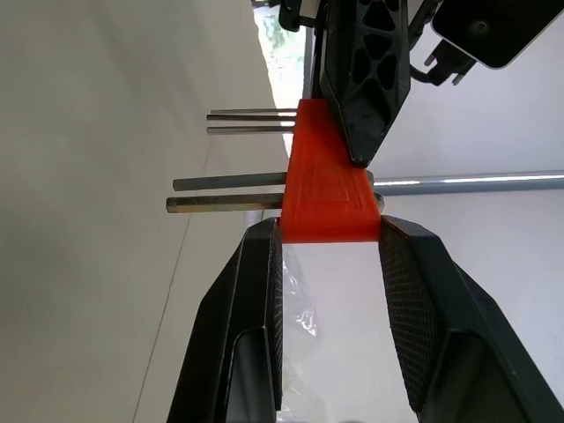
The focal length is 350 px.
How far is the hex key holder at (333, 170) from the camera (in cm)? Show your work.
True size ≈ 2.5 cm
Opposite edges: (287, 170), (366, 170)
Size in the image = 366 − 287 = 79 px
Depth = focal length × true size / size in the image = 350 × 2.5 / 79 = 11.1 cm
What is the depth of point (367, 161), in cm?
11.0
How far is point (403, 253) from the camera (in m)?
0.08
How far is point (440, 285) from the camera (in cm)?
6.5
